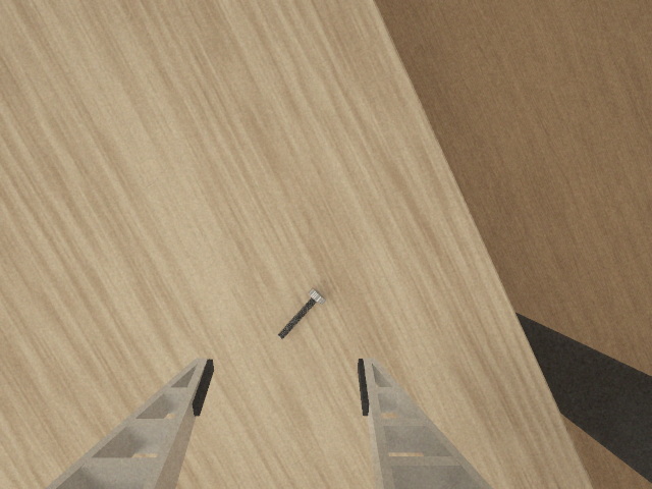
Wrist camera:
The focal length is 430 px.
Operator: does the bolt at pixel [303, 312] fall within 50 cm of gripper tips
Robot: yes
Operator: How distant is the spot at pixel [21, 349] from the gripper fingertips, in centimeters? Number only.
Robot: 29
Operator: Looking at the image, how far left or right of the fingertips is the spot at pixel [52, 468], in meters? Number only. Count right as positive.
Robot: -0.20
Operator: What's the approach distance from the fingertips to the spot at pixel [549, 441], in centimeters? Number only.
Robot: 15
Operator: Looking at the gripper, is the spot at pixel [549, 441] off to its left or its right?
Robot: right
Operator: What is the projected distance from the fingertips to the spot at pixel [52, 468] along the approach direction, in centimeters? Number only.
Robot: 12
